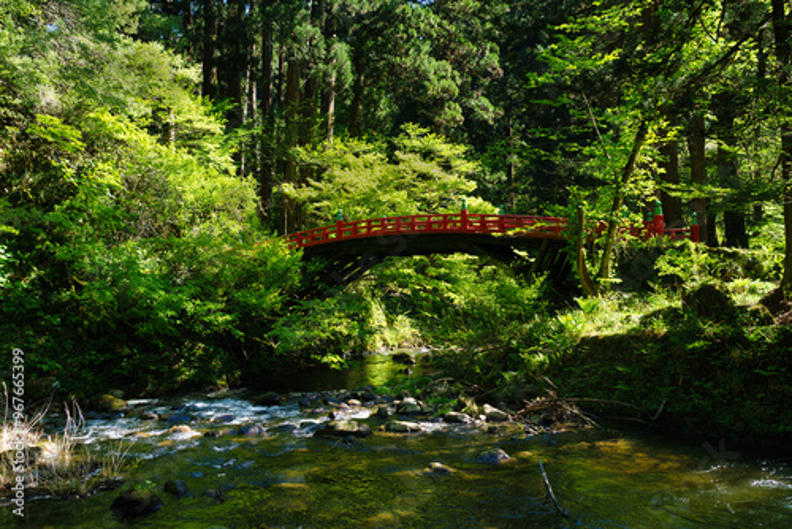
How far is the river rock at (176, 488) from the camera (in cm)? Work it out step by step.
Opposite edges: (163, 488), (187, 488)
Actual size ≈ 28.4 cm
Size in pixels = 187 − 163 = 24 px
Focal length ≈ 490 px
Depth = focal length × actual size ÷ size in pixels = 490 × 28.4 ÷ 24 = 579.8 cm
